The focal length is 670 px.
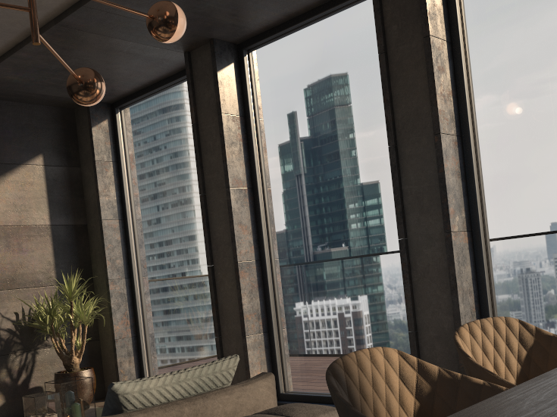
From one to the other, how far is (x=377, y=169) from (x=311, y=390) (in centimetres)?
182

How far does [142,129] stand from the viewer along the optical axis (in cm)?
672

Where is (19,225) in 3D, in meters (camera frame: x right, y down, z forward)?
(-2.49, 0.17, 6.45)

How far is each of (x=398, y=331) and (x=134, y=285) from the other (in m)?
3.16

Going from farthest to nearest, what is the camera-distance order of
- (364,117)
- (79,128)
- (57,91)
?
1. (79,128)
2. (57,91)
3. (364,117)

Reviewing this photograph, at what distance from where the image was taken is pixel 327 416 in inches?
85.9

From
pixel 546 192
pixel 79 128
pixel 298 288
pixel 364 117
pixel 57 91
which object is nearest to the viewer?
pixel 546 192

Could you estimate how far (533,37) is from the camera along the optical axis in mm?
4037

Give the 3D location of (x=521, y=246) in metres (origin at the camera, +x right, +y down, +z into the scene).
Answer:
(1.47, 0.23, 4.05)

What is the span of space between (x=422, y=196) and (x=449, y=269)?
499mm

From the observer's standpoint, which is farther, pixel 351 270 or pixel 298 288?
pixel 298 288

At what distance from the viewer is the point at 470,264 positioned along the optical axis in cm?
417

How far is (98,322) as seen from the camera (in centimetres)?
684

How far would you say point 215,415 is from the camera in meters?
2.16

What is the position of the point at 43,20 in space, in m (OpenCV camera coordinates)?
(-1.68, -1.34, 4.98)

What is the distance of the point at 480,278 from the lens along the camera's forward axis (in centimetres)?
419

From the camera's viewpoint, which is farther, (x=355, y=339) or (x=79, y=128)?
(x=79, y=128)

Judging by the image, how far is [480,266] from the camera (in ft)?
13.7

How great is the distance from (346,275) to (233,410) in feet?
9.31

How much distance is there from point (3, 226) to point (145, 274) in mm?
1393

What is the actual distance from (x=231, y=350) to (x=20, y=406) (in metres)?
2.25

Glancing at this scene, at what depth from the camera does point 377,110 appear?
4.79 m

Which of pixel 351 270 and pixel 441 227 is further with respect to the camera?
pixel 351 270
